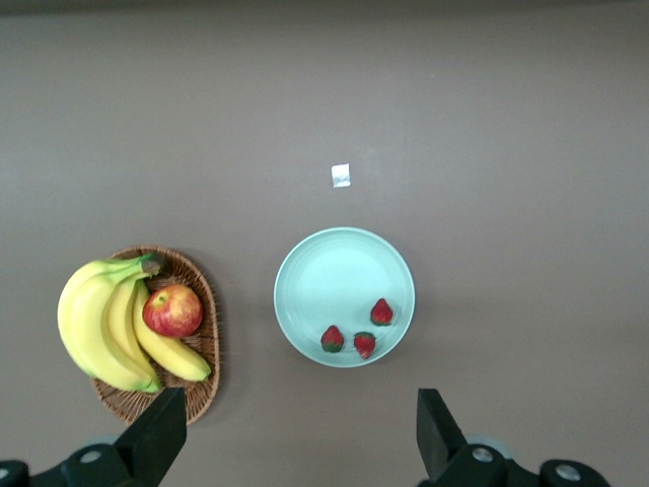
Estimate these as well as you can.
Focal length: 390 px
<question>For this image, determine the depth of the small pale scrap near (342, 176). In centimetres, please.</question>
<answer>Its depth is about 55.9 cm.</answer>
<question>How far apart are the point at (90, 318) and the small pale scrap near (342, 176) in real space, point to point (centimetres)?</question>
<answer>Approximately 37.5 cm.</answer>
<question>I need to know: is the point at (500, 178) over 120 cm from the camera? Return a boolean.</question>
<answer>False</answer>
<question>What's the depth of the point at (332, 33) in this frame (centimetres)?</question>
<answer>54.6 cm.</answer>
